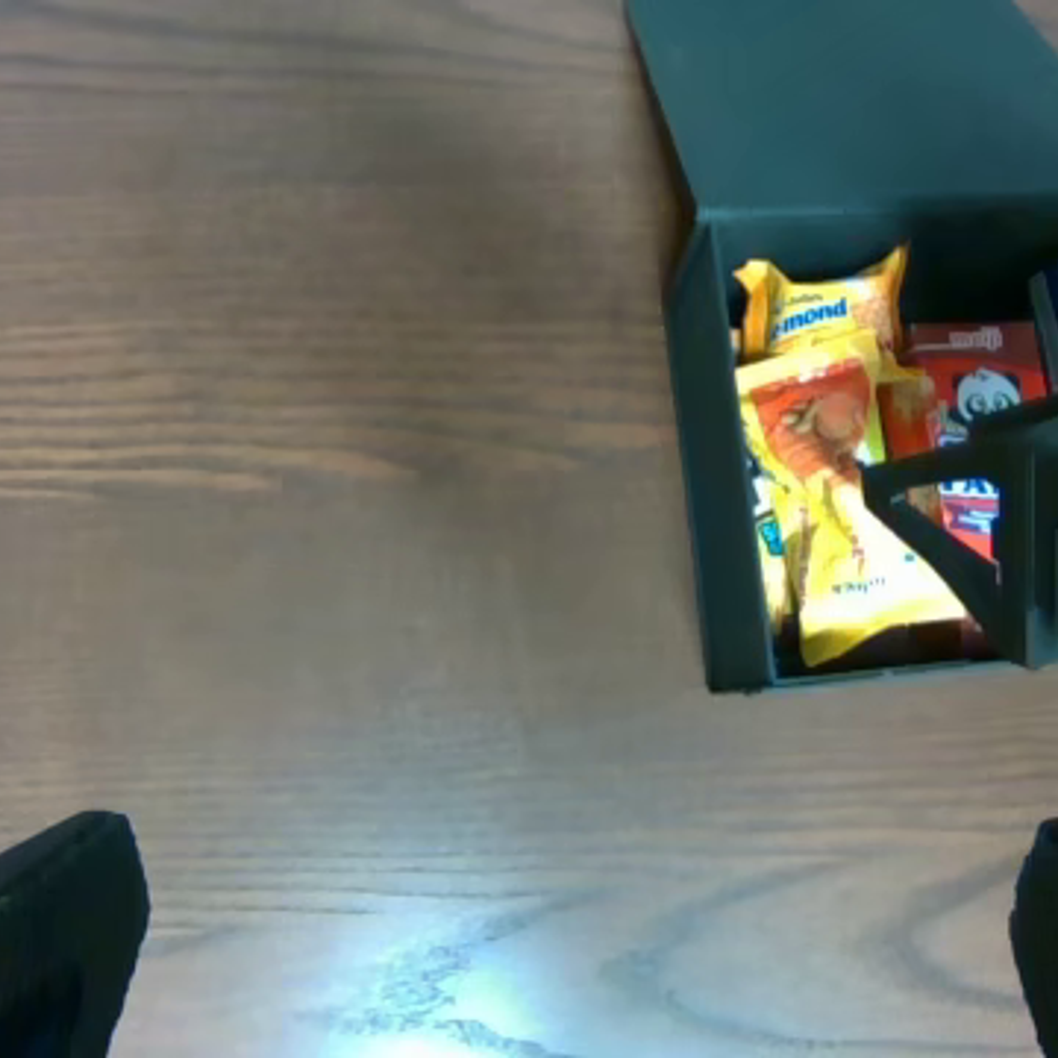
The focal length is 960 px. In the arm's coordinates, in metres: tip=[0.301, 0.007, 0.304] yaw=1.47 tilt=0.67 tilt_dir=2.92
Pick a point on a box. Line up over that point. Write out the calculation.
Box: at (880, 121)
Where the gripper would land: (494, 764)
Gap right in the image ~ 0.158 m
Gap up in the image ~ 0.273 m
Image right, in the arm's axes = (cos(yaw), sin(yaw)) = (cos(1.47), sin(1.47)) = (0.101, 0.995)
Image up, in the arm's axes = (-sin(yaw), cos(yaw)) = (-0.995, 0.101)
Move = gap right * image right + gap up * image up = 0.158 * (0.101, 0.995) + 0.273 * (-0.995, 0.101) = (-0.256, 0.185) m
Target = tip + move = (0.301, 0.007) + (-0.256, 0.185) = (0.045, 0.192) m
Length of the move = sqrt((-0.256)**2 + 0.185**2) = 0.316 m
Lined up before the move (within 0.02 m)? 0.316 >= 0.02, so no
